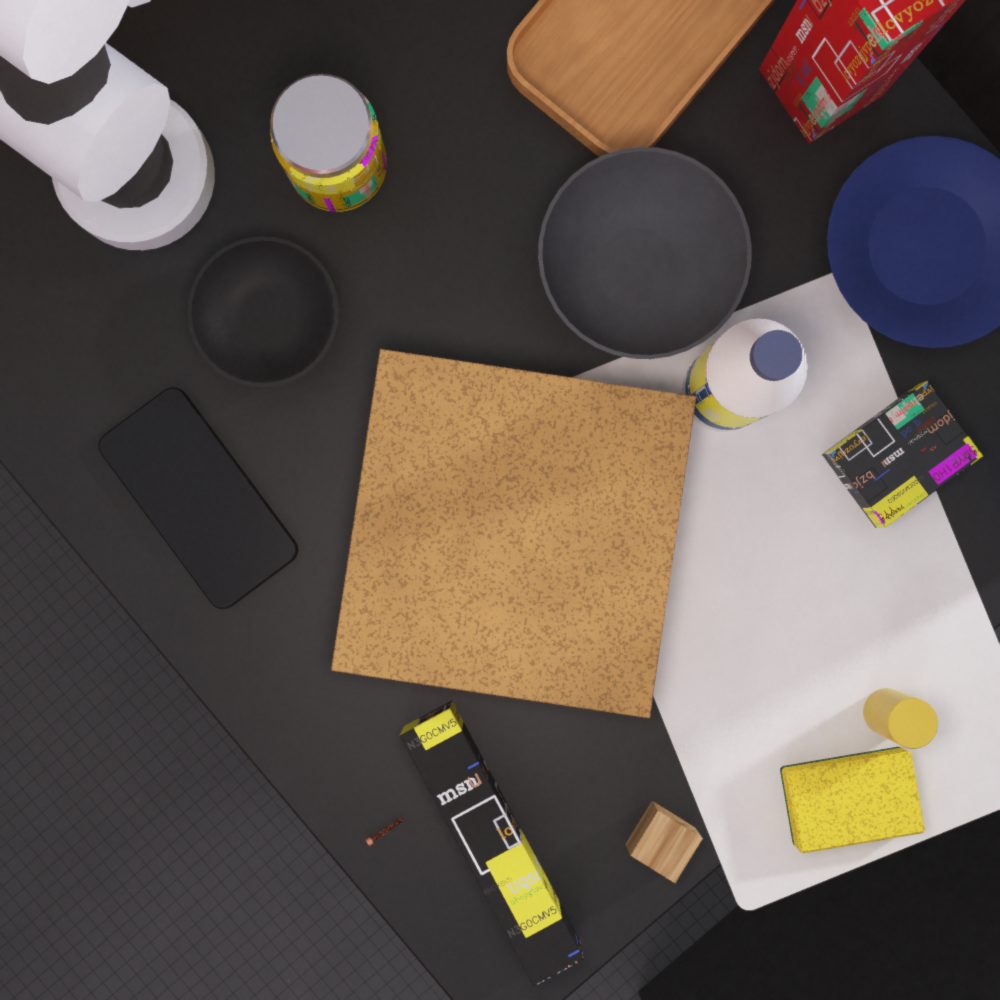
I'd like the distance from the camera to the phone at (198,498).
A. 609 millimetres B. 997 millimetres C. 227 millimetres D. 372 millimetres
Answer: B
How far from the camera would you say the cube at (663,842) is?
A. 1931 millimetres B. 961 millimetres C. 7800 millimetres D. 3881 millimetres
Answer: B
Compare pixel (999,95) with the sponge at (852,799): which one is closer to the camera?
A. pixel (999,95) B. the sponge at (852,799)
Answer: B
Between the cube at (663,842) and the box at (902,455), what's the distance?
A. 576 millimetres B. 190 millimetres C. 1004 millimetres D. 330 millimetres
Answer: D
Camera distance of the box at (902,455)?
A. 387 millimetres B. 1557 millimetres C. 979 millimetres D. 615 millimetres
Answer: C
Is pixel (254,305) in excess of 400 millimetres from the lens?
A. No B. Yes
Answer: B
Kindly provide the distance between pixel (401,487) and the phone at (198,498).
A. 105 millimetres B. 168 millimetres C. 66 millimetres
Answer: B
Give the depth of pixel (705,52) relative to the camera.
A. 1013 millimetres B. 2023 millimetres C. 508 millimetres D. 4039 millimetres
Answer: A
